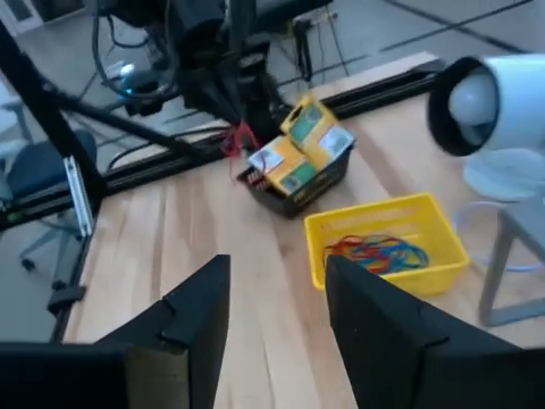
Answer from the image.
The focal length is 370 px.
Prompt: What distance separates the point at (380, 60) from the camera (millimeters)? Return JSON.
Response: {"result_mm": 3006}

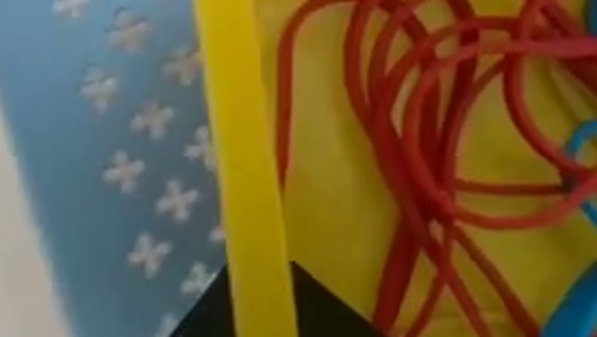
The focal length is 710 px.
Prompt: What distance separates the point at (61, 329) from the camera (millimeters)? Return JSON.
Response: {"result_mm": 280}

